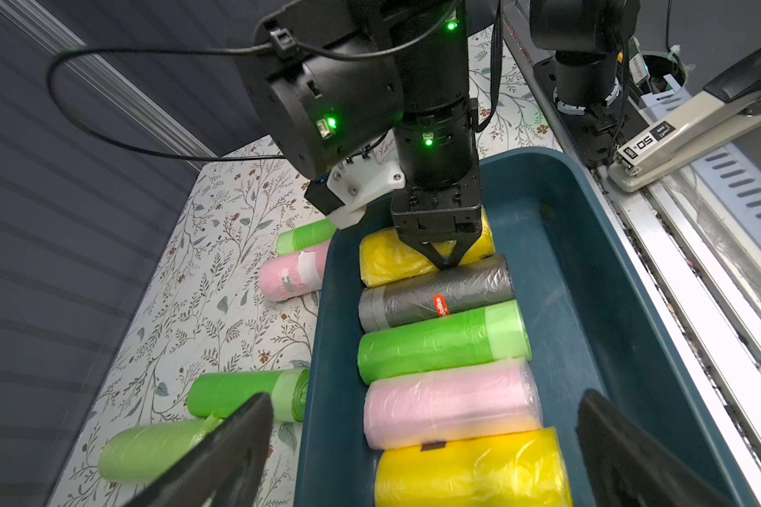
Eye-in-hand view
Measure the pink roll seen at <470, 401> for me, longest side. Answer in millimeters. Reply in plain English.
Judging from the image, the pink roll seen at <470, 401> is about 130 mm long.
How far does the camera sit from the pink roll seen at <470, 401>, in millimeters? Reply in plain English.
From the viewpoint of this photo, the pink roll seen at <470, 401> is 213 mm away.
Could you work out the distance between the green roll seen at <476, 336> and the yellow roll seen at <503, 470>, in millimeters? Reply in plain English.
The straight-line distance between the green roll seen at <476, 336> and the yellow roll seen at <503, 470> is 80 mm.
